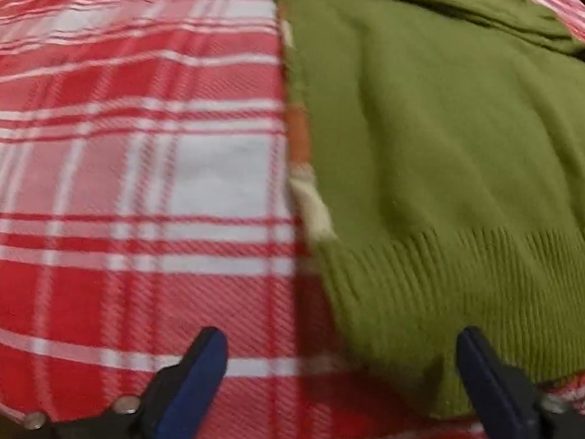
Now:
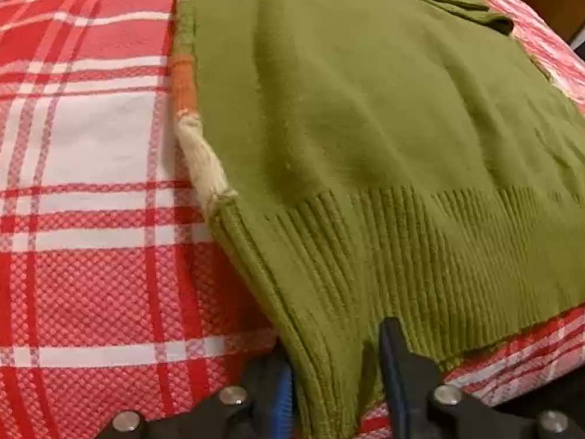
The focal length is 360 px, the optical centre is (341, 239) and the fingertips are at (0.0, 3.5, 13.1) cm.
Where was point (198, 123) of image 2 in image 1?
[312, 176]
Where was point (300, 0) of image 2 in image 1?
[397, 42]
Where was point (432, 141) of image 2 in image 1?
[522, 184]
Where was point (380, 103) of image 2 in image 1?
[474, 146]
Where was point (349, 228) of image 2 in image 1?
[446, 266]
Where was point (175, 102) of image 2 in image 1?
[291, 148]
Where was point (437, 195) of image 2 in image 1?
[525, 236]
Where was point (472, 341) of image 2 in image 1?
[546, 373]
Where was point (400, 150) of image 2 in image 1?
[493, 193]
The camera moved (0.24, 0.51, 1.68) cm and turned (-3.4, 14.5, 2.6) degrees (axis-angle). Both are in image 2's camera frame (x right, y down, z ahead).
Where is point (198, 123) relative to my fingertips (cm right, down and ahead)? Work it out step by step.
In image 1: (312, 176)
Lens distortion: too large to triangulate
Estimated depth ≈ 11.1 cm
Right of the camera ≈ -4.8 cm
Down from the camera ≈ -3.9 cm
Offset = (right, down, depth) - fingertips = (-4.8, -3.9, 11.1) - (0.0, 3.5, 13.1) = (-4.8, -7.4, -2.0) cm
Would closing now pinch that exact spot? no
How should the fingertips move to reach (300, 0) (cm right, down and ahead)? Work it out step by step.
In image 1: (397, 42)
Lens distortion: too large to triangulate
Estimated depth ≈ 17.5 cm
Right of the camera ≈ -2.4 cm
Down from the camera ≈ -13.9 cm
Offset = (right, down, depth) - fingertips = (-2.4, -13.9, 17.5) - (0.0, 3.5, 13.1) = (-2.4, -17.4, 4.4) cm
Would closing now pinch that exact spot? no
